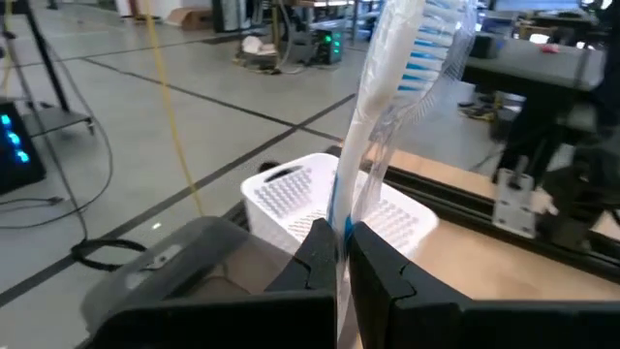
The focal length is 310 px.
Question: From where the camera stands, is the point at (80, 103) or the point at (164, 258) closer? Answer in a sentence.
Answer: Looking at the point at (80, 103) and the point at (164, 258), what sits nearer the lens is the point at (164, 258).

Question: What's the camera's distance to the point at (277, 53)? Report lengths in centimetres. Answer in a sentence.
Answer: In camera coordinates, the point at (277, 53) has a depth of 416 cm.

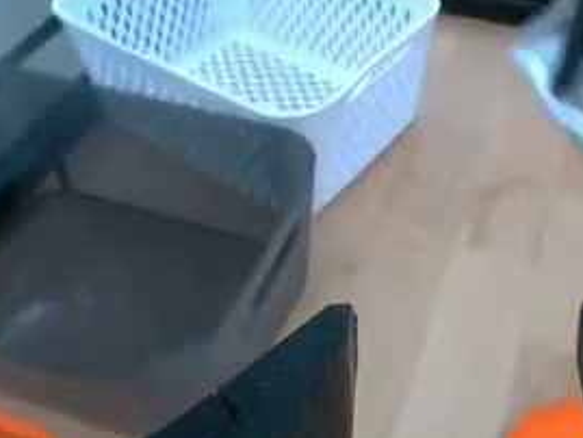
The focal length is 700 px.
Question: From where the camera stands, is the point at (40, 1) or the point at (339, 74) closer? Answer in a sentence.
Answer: Looking at the point at (40, 1) and the point at (339, 74), what sits nearer the lens is the point at (339, 74).

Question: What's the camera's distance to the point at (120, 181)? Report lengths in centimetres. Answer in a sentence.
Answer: In camera coordinates, the point at (120, 181) has a depth of 43 cm.

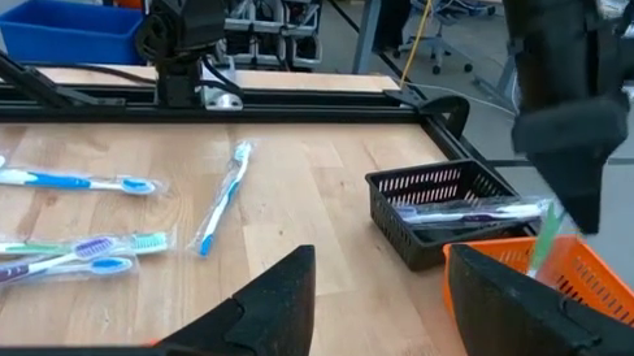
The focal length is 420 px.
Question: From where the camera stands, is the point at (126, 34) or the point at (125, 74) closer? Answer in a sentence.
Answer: Looking at the point at (126, 34) and the point at (125, 74), what sits nearer the lens is the point at (125, 74).

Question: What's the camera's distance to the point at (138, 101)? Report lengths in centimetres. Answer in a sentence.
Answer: In camera coordinates, the point at (138, 101) has a depth of 59 cm.

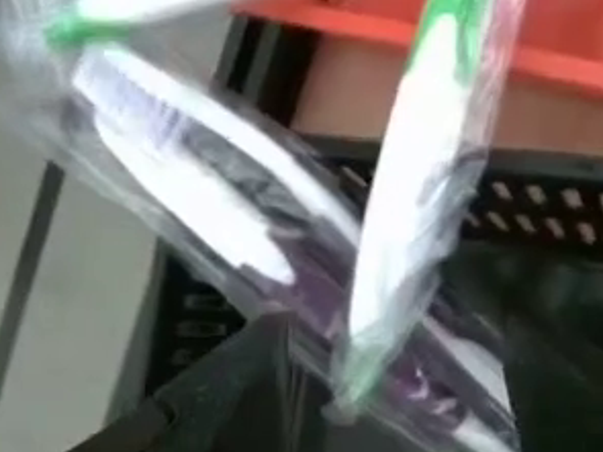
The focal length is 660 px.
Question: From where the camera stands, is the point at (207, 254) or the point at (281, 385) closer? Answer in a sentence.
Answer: Looking at the point at (207, 254) and the point at (281, 385), what sits nearer the lens is the point at (281, 385).

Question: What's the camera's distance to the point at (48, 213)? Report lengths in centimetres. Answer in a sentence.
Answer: In camera coordinates, the point at (48, 213) has a depth of 153 cm.

